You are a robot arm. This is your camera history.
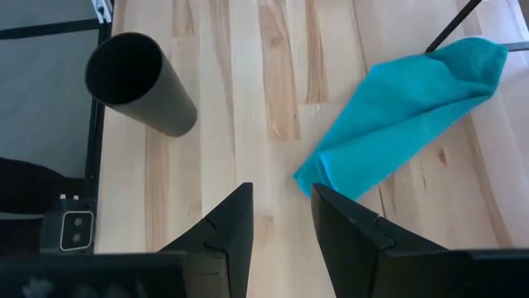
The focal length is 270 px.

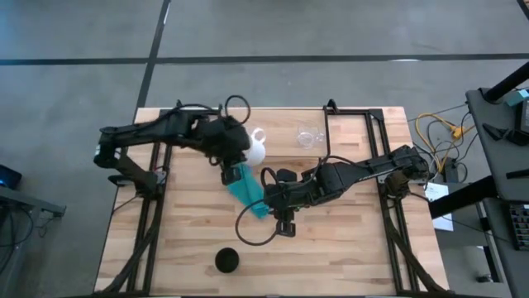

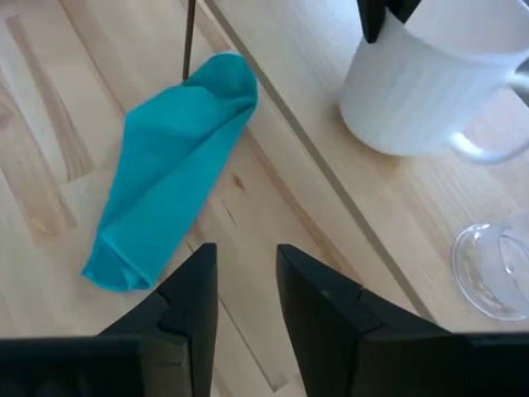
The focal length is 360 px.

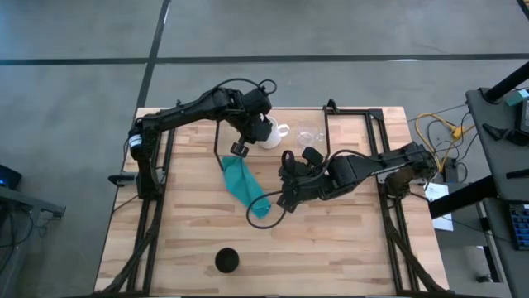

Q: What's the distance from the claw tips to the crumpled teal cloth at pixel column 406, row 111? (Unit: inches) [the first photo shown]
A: About 11 inches
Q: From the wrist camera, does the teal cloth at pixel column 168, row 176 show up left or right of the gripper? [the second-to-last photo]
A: Left
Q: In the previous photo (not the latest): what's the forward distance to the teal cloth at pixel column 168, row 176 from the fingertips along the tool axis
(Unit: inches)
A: About 10 inches
